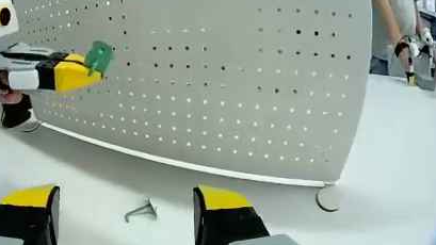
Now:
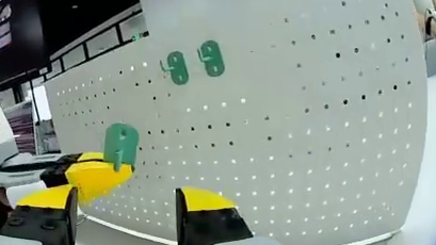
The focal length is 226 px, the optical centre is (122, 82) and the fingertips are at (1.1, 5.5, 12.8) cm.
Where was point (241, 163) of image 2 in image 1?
[195, 86]
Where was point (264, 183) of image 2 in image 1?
[214, 109]
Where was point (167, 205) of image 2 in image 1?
[124, 116]
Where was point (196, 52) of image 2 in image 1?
out of view
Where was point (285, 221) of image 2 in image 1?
[231, 150]
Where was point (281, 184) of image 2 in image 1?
[230, 113]
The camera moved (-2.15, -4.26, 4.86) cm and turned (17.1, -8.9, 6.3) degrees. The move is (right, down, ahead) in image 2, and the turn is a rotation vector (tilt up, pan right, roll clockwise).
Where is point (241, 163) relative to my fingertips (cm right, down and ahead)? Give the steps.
In image 1: (195, 86)
Lens distortion: too large to triangulate
Depth by eye ≈ 24.9 cm
Right of the camera ≈ 15.2 cm
Down from the camera ≈ 10.4 cm
Offset = (right, down, depth) - fingertips = (15.2, 10.4, 24.9) - (1.1, 5.5, 12.8) = (14.1, 4.9, 12.1) cm
Between the fingers? no
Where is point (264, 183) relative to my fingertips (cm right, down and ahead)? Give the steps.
In image 1: (214, 109)
Lens distortion: too large to triangulate
Depth by eye ≈ 22.7 cm
Right of the camera ≈ 18.2 cm
Down from the camera ≈ 13.0 cm
Offset = (right, down, depth) - fingertips = (18.2, 13.0, 22.7) - (1.1, 5.5, 12.8) = (17.1, 7.5, 9.9) cm
Between the fingers? no
